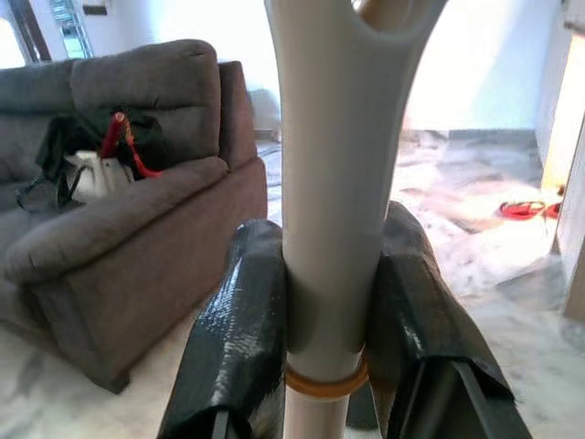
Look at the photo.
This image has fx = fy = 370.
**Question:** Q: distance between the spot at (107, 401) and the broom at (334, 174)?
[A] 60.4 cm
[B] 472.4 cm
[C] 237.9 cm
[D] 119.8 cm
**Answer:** [D] 119.8 cm

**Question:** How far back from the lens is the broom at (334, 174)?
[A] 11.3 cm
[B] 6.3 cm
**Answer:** [B] 6.3 cm

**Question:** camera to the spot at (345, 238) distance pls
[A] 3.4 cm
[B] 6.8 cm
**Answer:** [B] 6.8 cm

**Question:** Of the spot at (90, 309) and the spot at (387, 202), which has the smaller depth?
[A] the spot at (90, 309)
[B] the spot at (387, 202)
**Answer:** [B] the spot at (387, 202)

